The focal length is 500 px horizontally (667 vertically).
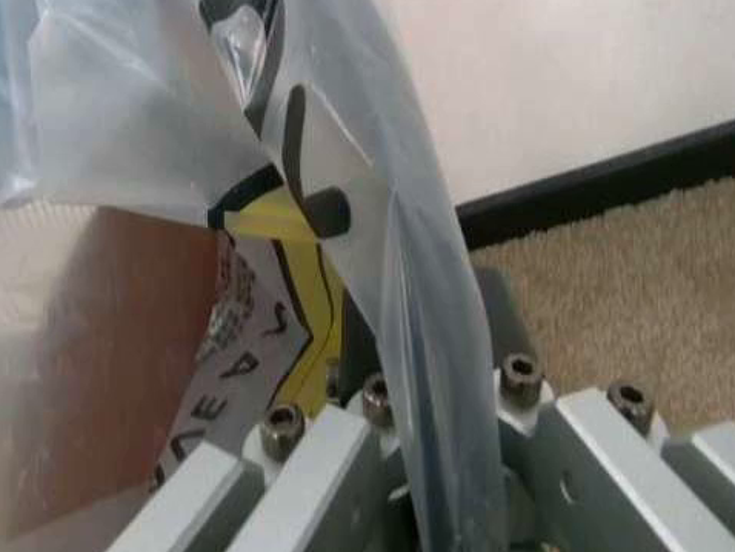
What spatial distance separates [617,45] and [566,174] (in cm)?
10.2

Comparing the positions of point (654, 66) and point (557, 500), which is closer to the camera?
point (557, 500)

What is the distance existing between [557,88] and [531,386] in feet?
1.207

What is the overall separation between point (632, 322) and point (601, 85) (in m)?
0.154

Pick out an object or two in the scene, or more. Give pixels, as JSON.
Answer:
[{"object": "bag", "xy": [380, 236]}]

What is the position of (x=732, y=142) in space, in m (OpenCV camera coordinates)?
(0.323, -0.089, 0.440)

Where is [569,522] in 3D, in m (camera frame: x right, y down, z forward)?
(0.033, 0.030, 0.082)

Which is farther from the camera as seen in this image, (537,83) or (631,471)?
(537,83)

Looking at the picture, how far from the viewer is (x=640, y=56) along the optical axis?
0.395m

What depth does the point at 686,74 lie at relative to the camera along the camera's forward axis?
15.96 inches

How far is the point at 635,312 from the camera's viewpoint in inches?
17.22

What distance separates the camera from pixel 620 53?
0.393m

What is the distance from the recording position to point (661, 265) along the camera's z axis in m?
0.448

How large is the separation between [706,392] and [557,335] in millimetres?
114

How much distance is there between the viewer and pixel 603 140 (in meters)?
0.446

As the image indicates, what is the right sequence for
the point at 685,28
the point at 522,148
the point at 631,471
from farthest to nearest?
the point at 522,148 > the point at 685,28 > the point at 631,471

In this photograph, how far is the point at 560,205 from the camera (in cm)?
48.2

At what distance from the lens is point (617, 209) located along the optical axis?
0.484 m
